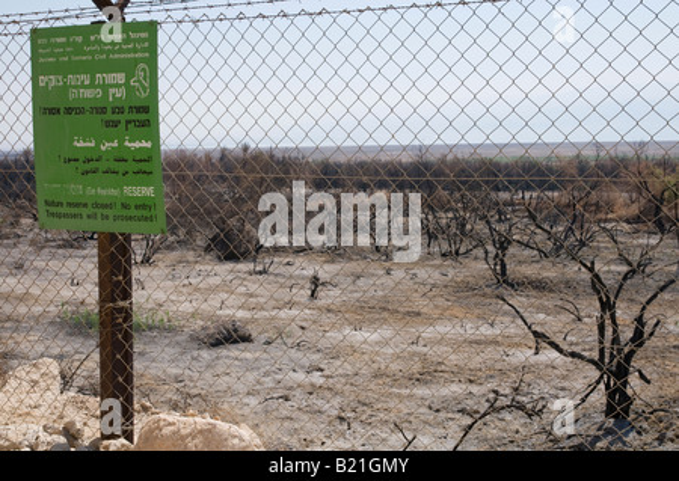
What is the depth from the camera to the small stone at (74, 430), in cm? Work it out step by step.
Opposite edges: (62, 428), (84, 428)
Physical span across the view ≈ 9.9 cm
Span in pixels = 84 - 62 = 22 px
Focal length ≈ 800 px
Depth = focal length × physical span / span in pixels = 800 × 9.9 / 22 = 360.0 cm
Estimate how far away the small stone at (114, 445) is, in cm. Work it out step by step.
Opposite edges: (99, 445), (133, 444)
Physical span across the view ≈ 14.3 cm
Span in pixels = √((133 - 99)² + (445 - 444)²) = 34 px
Depth = focal length × physical span / span in pixels = 800 × 14.3 / 34 = 336.5 cm
